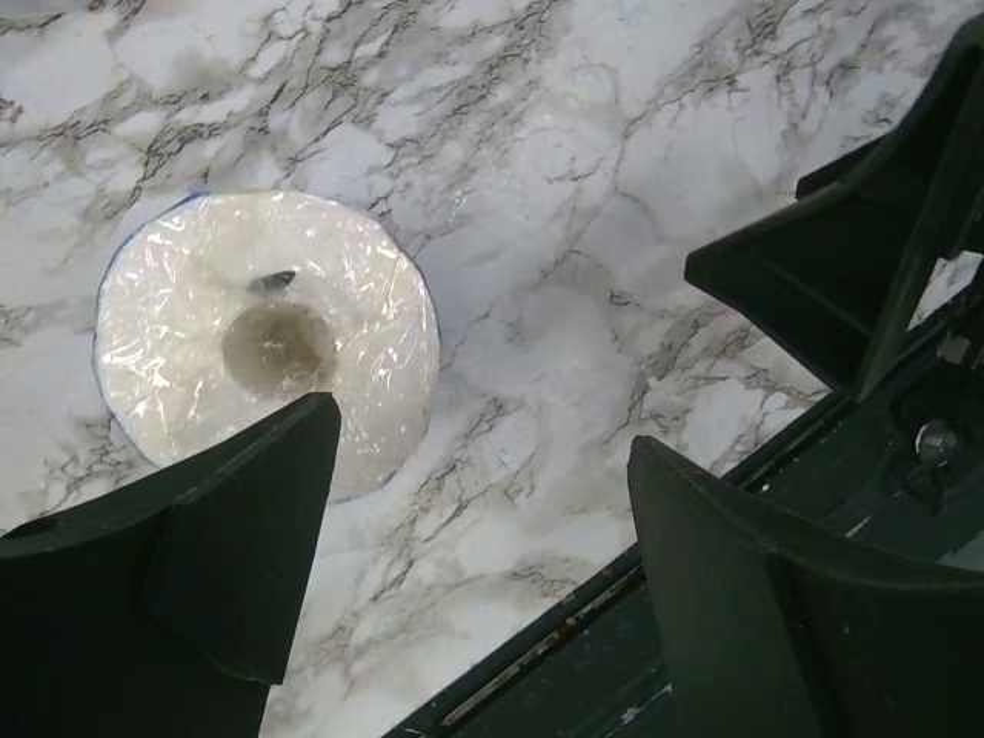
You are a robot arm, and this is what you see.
The gripper needs to line up with the roll; what side-to-side move does that take? [mm] Tell me briefly.
About 74 mm left.

find the forward offset of the roll from the fingertips along the approach axis
[mm] Tell me briefly.
Estimated 63 mm.

